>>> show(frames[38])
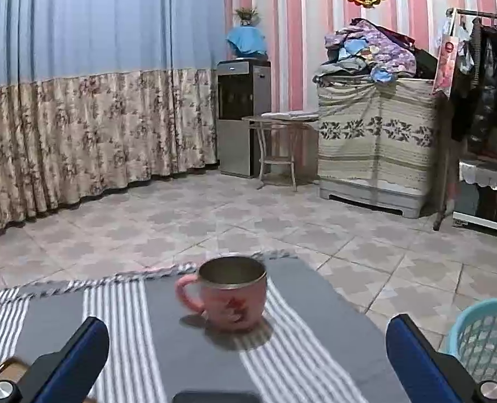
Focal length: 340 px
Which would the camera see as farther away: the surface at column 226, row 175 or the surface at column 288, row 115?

the surface at column 226, row 175

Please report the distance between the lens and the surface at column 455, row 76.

156 centimetres

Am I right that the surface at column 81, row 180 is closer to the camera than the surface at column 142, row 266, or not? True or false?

false

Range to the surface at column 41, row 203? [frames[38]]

205 centimetres

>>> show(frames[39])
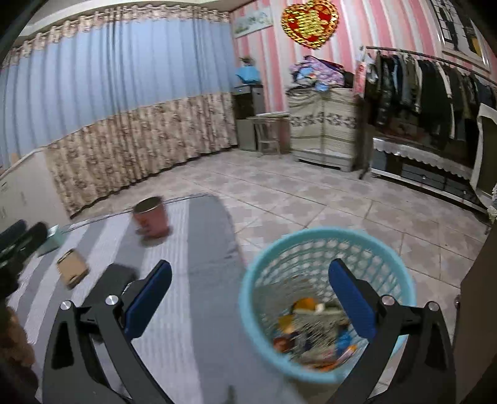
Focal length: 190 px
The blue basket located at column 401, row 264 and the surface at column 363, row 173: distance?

177 centimetres

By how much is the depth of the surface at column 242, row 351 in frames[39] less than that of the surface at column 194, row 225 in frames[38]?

177 centimetres

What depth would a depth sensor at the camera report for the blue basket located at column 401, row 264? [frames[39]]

21 centimetres

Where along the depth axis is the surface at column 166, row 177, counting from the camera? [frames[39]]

223 centimetres

